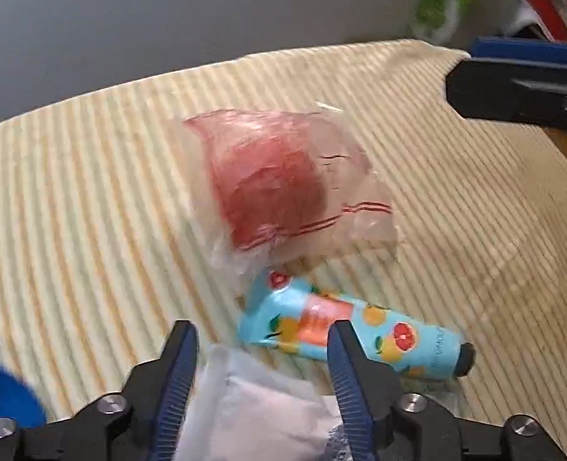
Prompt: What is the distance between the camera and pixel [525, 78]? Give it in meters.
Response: ~0.087 meters

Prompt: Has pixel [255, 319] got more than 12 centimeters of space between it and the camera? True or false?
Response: true

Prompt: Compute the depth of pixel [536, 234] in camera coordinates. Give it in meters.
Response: ~0.242 meters

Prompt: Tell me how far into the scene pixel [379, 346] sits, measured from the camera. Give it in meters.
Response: ~0.161 meters

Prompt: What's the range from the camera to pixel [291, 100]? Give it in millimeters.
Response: ~243 millimeters

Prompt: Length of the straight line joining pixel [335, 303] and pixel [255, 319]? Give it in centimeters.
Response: ~3.7 centimeters

